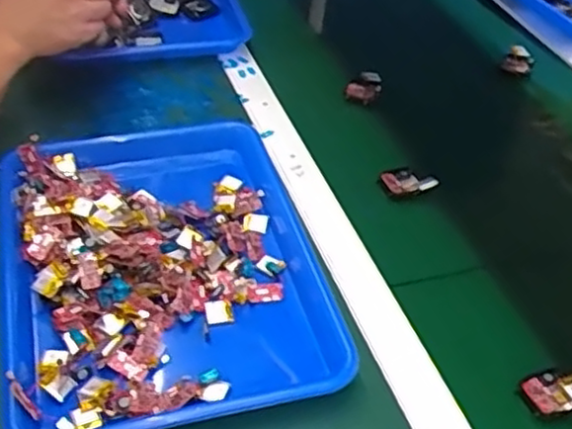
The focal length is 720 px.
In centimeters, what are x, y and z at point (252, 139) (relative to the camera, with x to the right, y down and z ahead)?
(-3.3, -7.3, 70.5)

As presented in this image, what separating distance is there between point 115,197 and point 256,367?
0.208m

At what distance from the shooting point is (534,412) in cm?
52.8

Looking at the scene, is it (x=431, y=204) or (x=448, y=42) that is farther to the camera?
(x=448, y=42)

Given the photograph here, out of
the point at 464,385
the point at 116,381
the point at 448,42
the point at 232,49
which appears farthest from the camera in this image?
the point at 448,42

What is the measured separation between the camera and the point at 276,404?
495 mm

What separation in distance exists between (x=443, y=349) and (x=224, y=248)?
20.1cm

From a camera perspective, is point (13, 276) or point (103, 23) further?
point (103, 23)

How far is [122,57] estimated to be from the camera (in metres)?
0.818

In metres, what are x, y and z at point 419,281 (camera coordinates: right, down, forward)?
(0.117, 0.058, 0.628)

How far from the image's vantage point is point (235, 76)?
83.1 cm

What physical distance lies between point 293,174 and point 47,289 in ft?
0.877

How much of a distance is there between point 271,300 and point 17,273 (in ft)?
0.689

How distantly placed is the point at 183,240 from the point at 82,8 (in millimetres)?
242

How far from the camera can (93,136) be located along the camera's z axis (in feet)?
2.266

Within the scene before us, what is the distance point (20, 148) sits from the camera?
666 mm

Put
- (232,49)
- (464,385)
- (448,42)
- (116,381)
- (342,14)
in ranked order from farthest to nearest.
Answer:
(342,14) → (448,42) → (232,49) → (464,385) → (116,381)

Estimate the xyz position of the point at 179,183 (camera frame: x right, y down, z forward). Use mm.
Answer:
(-109, -32, 735)

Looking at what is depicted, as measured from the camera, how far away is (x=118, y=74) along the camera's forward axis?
0.810 meters

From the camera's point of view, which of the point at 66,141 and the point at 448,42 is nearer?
the point at 66,141

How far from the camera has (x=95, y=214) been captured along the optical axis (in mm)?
602

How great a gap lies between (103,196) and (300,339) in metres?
0.217

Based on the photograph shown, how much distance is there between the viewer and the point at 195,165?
72.3cm
